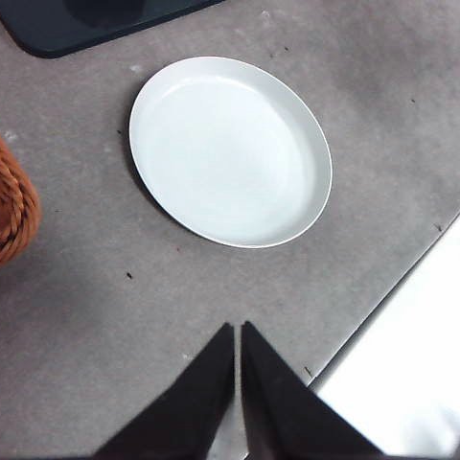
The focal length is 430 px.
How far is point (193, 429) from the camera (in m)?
0.073
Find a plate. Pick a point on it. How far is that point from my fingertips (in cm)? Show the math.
Where the fingertips would meet: pixel (241, 335), depth ≈ 12.3 cm
Plate: pixel (229, 149), depth ≈ 39.4 cm
Forward = object depth - fingertip depth = 39.4 - 12.3 = 27.1 cm
Right of the fingertips ≈ -0.9 cm
Down from the fingertips ≈ -10.4 cm
Total distance = sqrt(forward^2 + right^2 + down^2) = sqrt(27.1^2 + (-0.9)^2 + (-10.4)^2) = 29.0 cm
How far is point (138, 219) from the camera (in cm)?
34.1
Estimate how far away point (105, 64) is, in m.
0.381
